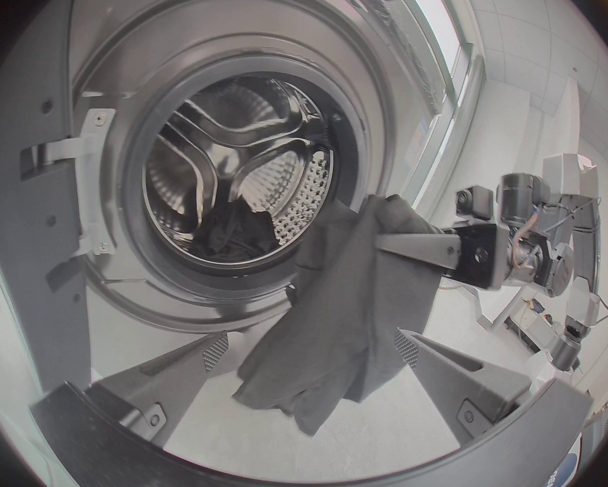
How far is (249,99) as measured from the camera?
33.6cm

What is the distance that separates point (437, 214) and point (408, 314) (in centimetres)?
231.8

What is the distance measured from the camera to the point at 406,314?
0.125 m

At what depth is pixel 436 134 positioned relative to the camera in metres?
1.406

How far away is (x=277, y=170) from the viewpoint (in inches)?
18.81

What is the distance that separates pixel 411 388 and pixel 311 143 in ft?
3.055

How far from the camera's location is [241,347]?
0.336 metres

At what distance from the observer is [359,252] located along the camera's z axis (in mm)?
132

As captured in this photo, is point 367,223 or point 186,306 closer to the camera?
point 367,223

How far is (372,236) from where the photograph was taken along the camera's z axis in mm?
134

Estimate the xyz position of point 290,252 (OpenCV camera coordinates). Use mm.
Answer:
(-27, 17, 351)

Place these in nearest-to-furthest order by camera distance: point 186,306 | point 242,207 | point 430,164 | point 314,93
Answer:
point 314,93 < point 186,306 < point 242,207 < point 430,164

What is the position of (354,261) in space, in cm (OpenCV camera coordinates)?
(3.8, 1.4, 13.1)

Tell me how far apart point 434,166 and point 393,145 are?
6.415 ft

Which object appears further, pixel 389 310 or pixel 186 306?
pixel 186 306

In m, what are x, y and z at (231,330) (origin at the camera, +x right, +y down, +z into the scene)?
(-0.131, 0.157, 0.286)

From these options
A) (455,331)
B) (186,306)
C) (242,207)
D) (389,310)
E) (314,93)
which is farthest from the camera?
(455,331)

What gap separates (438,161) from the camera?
5.016 feet

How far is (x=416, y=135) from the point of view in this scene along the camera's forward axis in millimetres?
269

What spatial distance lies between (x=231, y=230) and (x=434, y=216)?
2304 millimetres

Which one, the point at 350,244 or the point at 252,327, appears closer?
the point at 350,244

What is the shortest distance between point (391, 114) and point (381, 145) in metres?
0.051

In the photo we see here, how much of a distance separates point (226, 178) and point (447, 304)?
5.818 ft
